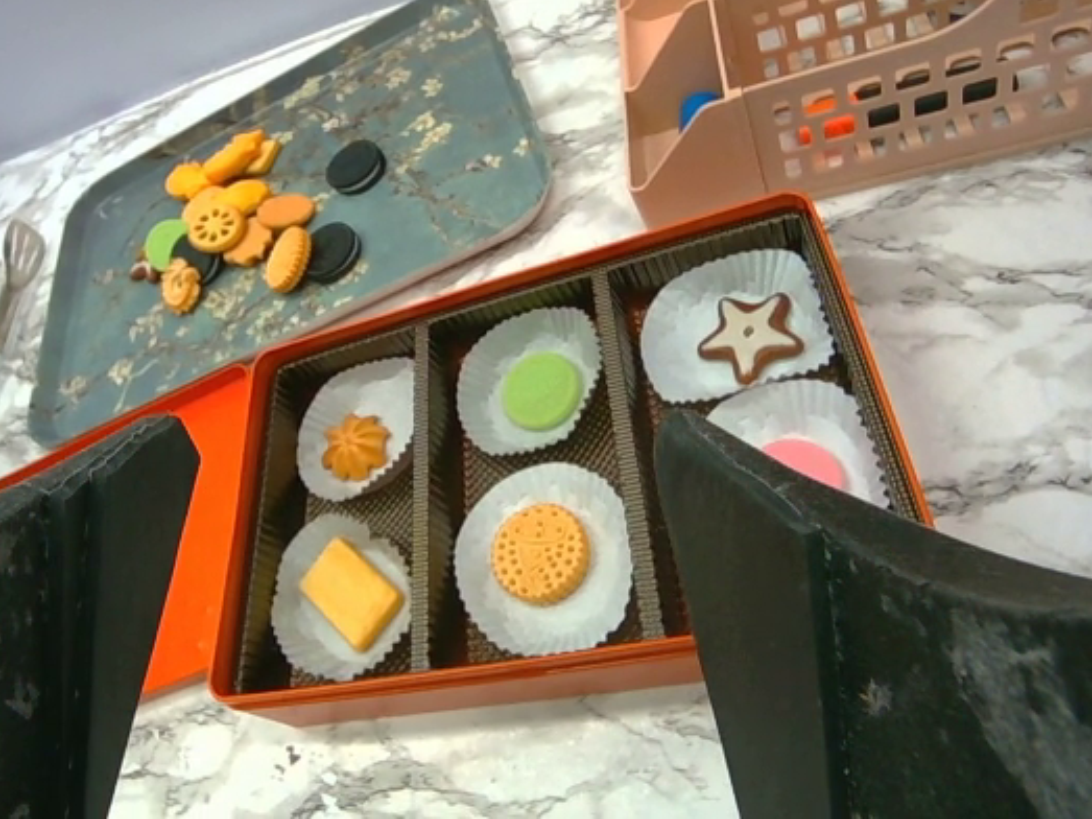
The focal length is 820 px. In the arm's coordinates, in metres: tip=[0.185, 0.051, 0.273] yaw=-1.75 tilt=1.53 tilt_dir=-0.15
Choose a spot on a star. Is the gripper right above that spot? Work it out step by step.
Star: at (754, 337)
Spot straight below the gripper: (716, 715)
Error right in the picture ≈ 0.055 m
Error up in the picture ≈ 0.164 m
Picture right, in the arm's axes = (cos(yaw), sin(yaw)) = (cos(-1.75), sin(-1.75)) = (-0.178, -0.984)
Picture up, in the arm's axes = (-sin(yaw), cos(yaw)) = (0.984, -0.178)
Move = error right * picture right + error up * picture up = 0.055 * (-0.178, -0.984) + 0.164 * (0.984, -0.178) = (0.152, -0.083) m
Target = tip + move = (0.185, 0.051) + (0.152, -0.083) = (0.337, -0.032) m
Length of the move = sqrt(0.152^2 + (-0.083)^2) = 0.173 m
Lined up (within 0.02 m)? 0.173 >= 0.02, so no
